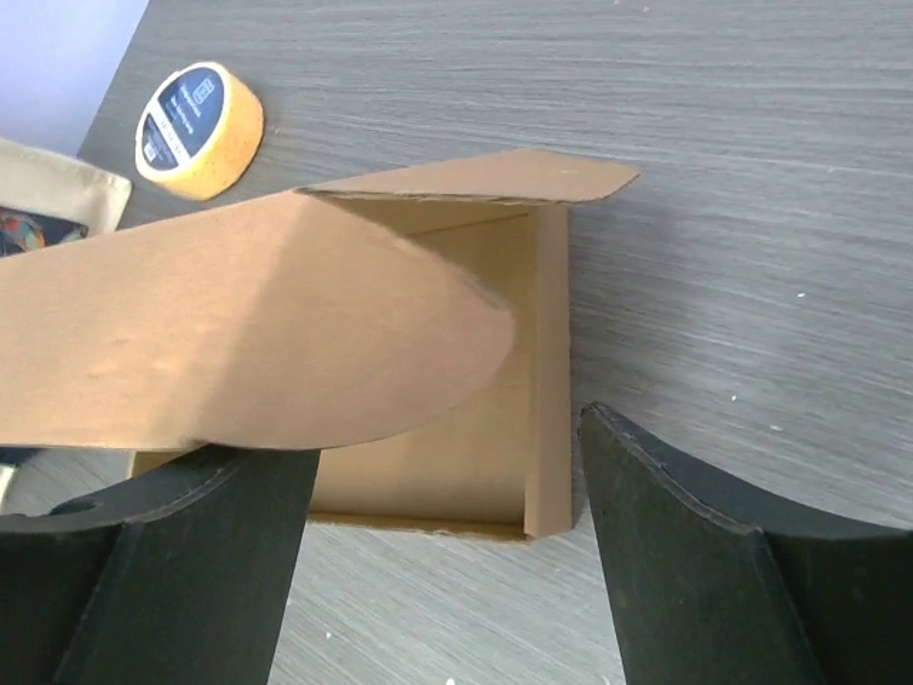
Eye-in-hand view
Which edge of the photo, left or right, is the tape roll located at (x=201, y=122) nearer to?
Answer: Left
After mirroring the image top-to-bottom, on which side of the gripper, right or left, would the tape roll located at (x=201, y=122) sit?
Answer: Left
